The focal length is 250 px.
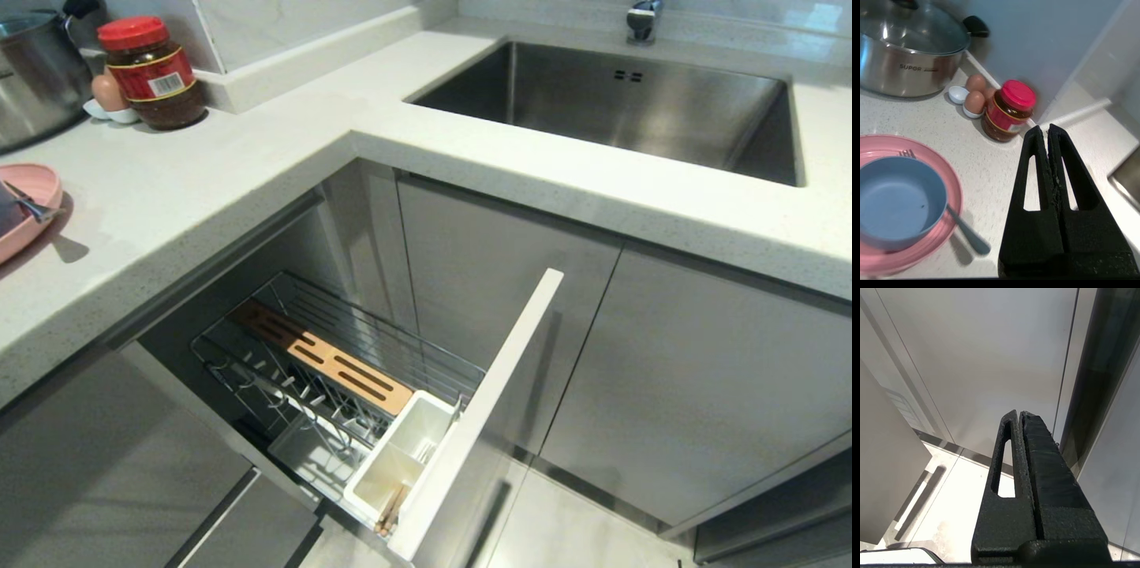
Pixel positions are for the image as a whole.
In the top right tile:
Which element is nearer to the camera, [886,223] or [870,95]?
[886,223]

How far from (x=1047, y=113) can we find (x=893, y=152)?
311mm

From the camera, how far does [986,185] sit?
1.495 ft

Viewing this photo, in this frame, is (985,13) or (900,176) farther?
(985,13)

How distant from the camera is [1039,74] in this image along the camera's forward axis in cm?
53.5

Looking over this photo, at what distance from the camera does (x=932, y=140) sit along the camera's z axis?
479 mm

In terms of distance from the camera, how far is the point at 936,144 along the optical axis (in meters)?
0.477

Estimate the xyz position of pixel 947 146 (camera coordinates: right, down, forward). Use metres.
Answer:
(-0.098, 0.013, 0.482)

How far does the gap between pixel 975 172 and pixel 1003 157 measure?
7.7 centimetres

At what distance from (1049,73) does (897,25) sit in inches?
13.96

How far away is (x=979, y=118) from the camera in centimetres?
57.1

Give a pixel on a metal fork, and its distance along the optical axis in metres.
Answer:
(970, 235), 0.354 metres

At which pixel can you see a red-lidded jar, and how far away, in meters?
(1008, 111), 0.487 meters

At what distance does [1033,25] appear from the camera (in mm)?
514

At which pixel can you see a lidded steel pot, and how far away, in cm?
[892,50], 42.4 cm

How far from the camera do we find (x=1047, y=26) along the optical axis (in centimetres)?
49.2

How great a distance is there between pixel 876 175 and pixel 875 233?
73mm

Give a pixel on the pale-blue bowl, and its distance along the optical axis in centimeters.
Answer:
(892, 202), 34.8 centimeters

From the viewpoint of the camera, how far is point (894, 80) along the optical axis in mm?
470

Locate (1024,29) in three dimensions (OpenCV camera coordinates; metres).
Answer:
(0.052, -0.232, 0.531)
